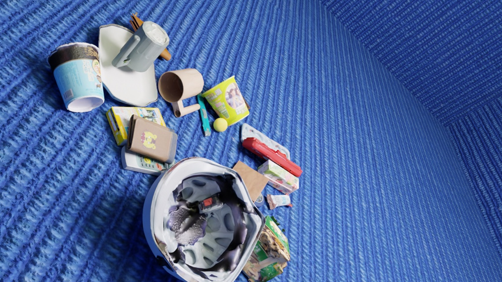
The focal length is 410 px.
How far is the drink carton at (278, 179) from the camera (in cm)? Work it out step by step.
Opposite edges: (260, 165), (297, 189)
Real size ≈ 12.9 cm
Size in pixels = √((297 − 260)² + (189 − 165)²) = 44 px
Distance from the camera = focal length × real size ÷ size in pixels = 410 × 12.9 ÷ 44 = 120.2 cm
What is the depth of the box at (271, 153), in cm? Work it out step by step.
Opposite edges: (241, 132), (302, 171)
Real size ≈ 22.2 cm
Size in pixels = √((302 − 241)² + (171 − 132)²) = 72 px
Distance from the camera = focal length × real size ÷ size in pixels = 410 × 22.2 ÷ 72 = 126.4 cm
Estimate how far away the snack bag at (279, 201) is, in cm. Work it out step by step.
Opposite edges: (267, 202), (290, 198)
Real size ≈ 6.6 cm
Size in pixels = √((290 − 267)² + (202 − 198)²) = 23 px
Distance from the camera = focal length × real size ÷ size in pixels = 410 × 6.6 ÷ 23 = 117.7 cm
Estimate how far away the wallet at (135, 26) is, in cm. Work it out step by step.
Opposite edges: (130, 15), (167, 60)
Real size ≈ 16.5 cm
Size in pixels = √((167 − 130)² + (60 − 15)²) = 58 px
Distance from the camera = focal length × real size ÷ size in pixels = 410 × 16.5 ÷ 58 = 116.6 cm
